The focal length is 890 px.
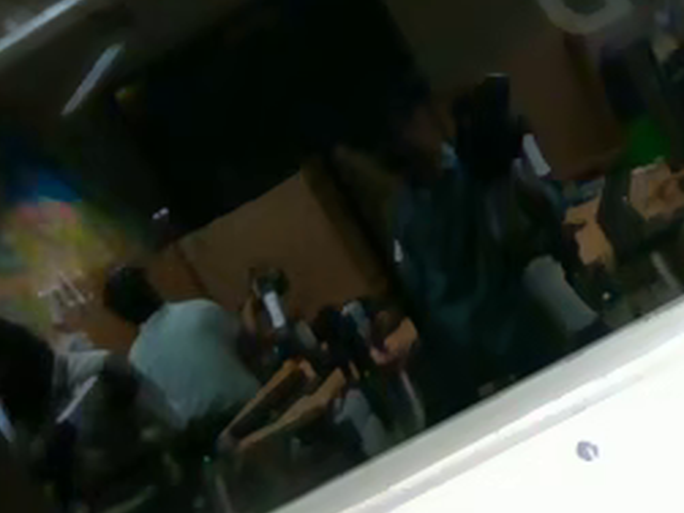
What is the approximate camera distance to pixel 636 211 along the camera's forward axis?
0.709m

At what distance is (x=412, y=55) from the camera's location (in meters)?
0.788

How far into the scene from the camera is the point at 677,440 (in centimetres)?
67.1

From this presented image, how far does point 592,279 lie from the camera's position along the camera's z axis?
28.55 inches

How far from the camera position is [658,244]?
2.329 feet

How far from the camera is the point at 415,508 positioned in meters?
0.720

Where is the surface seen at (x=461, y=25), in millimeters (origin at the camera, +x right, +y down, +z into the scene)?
(100, -189, 724)

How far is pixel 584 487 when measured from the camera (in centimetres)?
69.2

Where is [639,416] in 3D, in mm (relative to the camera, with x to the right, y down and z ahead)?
(236, 126, 673)

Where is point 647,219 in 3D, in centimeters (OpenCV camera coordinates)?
(25.4, -3.1, 70.8)

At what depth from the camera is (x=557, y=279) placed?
2.398 feet

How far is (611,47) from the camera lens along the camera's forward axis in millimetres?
689
